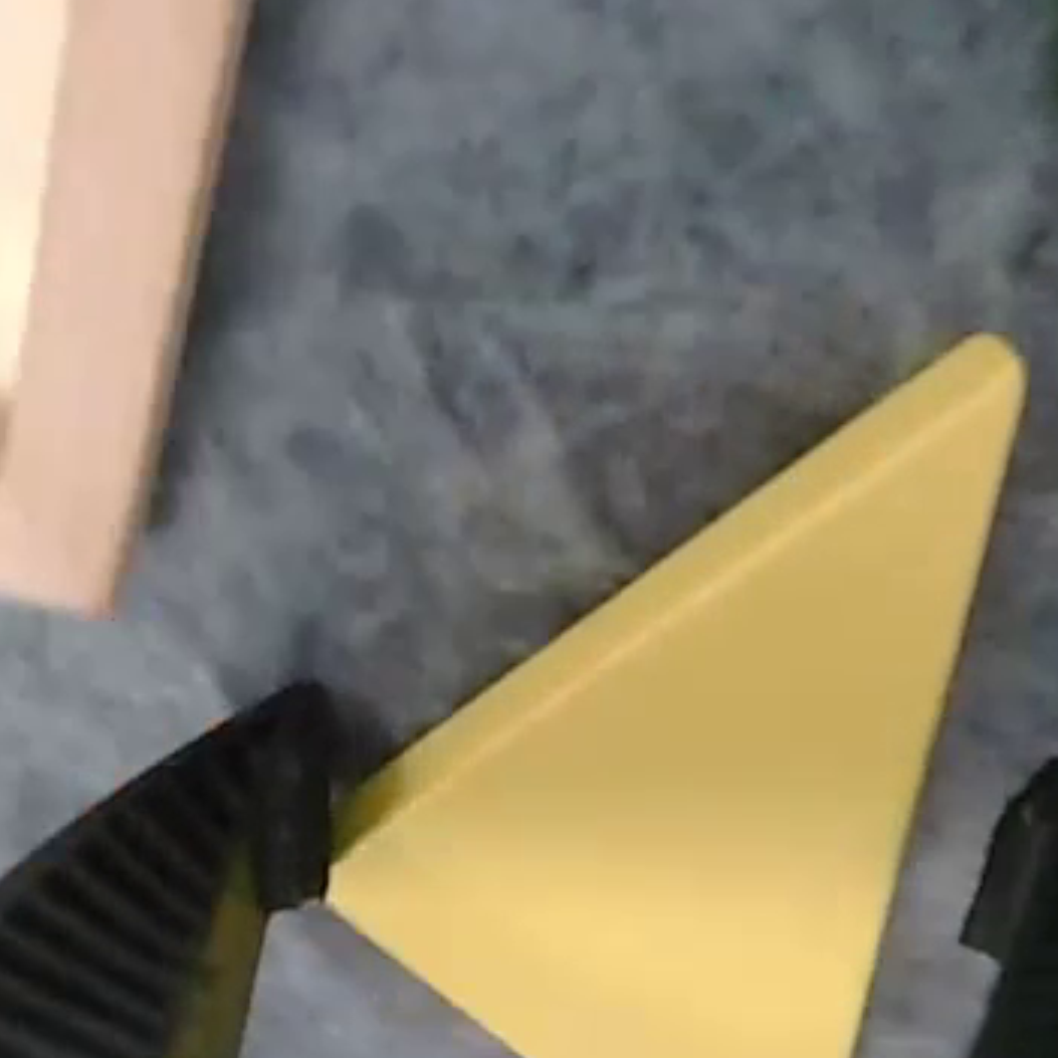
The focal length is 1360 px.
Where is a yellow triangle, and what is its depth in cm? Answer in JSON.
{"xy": [634, 857], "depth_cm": 11.2}
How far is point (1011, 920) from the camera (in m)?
0.102
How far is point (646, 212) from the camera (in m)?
0.098
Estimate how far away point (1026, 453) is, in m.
0.105
